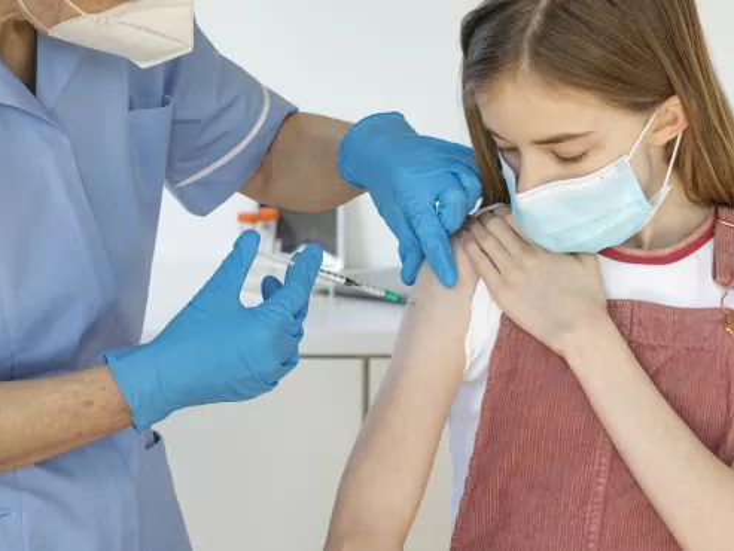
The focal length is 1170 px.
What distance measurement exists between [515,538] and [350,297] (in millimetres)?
1184

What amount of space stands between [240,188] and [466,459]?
1.84 ft

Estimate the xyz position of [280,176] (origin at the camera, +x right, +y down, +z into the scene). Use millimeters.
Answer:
(-123, -141, 1676)

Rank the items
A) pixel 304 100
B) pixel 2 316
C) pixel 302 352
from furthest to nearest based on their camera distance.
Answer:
pixel 304 100 > pixel 302 352 > pixel 2 316

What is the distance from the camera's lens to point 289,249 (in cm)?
264

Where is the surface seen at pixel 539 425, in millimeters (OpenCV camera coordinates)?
(192, 166, 1297)

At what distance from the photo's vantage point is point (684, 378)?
129cm

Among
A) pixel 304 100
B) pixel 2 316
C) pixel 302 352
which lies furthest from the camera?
pixel 304 100

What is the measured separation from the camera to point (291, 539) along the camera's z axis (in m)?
2.23

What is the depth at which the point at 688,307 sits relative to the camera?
52.2 inches

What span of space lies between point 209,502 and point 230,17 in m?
1.13

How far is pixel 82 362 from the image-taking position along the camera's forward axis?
1.35 metres

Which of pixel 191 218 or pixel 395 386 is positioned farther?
pixel 191 218

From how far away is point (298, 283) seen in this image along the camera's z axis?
137 cm

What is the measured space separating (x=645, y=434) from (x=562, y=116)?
13.7 inches

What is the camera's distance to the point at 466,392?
1.38 m

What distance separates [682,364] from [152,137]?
27.2 inches

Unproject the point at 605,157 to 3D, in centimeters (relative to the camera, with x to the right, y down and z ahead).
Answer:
(26, -13, 129)

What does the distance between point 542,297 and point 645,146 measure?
22cm

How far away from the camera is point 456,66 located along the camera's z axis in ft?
8.66

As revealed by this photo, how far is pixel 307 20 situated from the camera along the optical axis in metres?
2.67

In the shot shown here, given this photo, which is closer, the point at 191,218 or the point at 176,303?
the point at 176,303

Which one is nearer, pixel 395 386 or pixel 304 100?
pixel 395 386
